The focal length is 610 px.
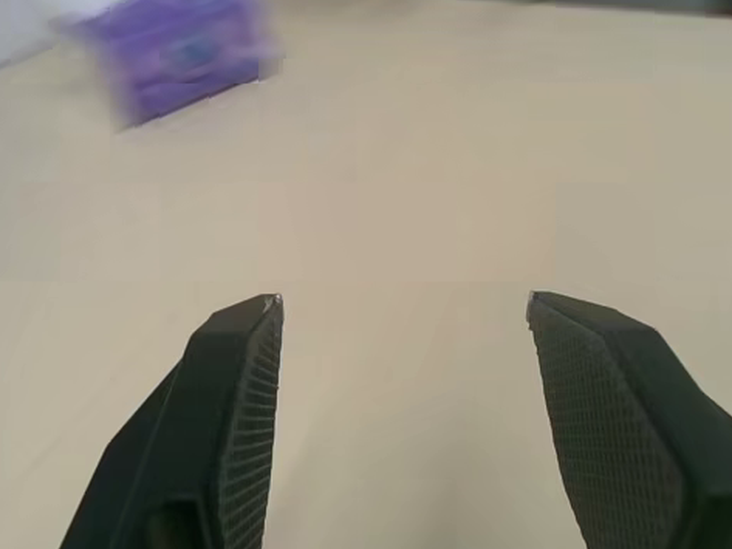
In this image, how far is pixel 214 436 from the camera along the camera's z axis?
0.064 metres

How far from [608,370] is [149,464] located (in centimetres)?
5.3

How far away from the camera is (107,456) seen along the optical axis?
66 millimetres

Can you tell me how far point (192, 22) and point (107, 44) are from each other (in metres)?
0.059

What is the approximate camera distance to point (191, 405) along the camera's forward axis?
0.222ft

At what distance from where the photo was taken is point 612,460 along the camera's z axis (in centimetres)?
7.2

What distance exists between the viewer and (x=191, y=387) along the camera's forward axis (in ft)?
0.230

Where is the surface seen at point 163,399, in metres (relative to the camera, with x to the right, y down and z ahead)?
(-0.023, 0.014, 0.070)

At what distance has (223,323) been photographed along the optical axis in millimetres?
82

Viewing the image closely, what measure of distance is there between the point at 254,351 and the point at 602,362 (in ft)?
0.141

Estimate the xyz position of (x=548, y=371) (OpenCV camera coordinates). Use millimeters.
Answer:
(29, 15, 96)

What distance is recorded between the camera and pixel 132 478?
2.46 inches

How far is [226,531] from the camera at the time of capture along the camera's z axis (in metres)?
0.064

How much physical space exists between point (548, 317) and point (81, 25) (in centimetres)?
45.5

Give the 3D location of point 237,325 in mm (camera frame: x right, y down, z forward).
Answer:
(-17, 7, 81)

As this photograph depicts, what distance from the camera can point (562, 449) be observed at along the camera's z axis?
9.1 cm
